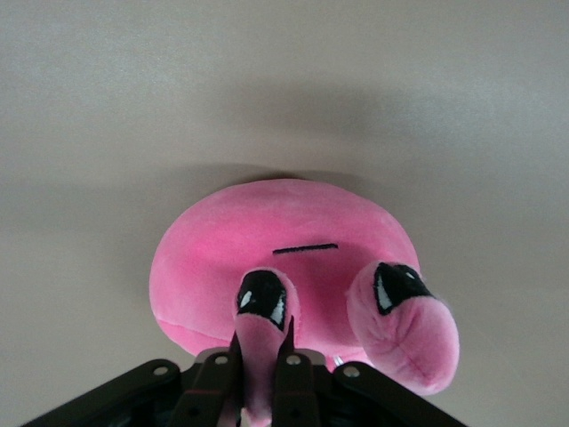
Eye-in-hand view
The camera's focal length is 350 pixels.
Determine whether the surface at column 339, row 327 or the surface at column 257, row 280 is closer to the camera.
The closer one is the surface at column 257, row 280.
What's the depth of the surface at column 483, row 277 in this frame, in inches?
Approximately 13.7 inches.
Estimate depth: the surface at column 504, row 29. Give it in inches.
10.5 inches from the camera.
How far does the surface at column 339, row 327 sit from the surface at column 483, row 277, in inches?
Straight line: 9.5 inches.
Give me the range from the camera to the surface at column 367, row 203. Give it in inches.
I'd say 8.6 inches.
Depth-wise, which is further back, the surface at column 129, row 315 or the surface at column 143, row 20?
Farther: the surface at column 129, row 315
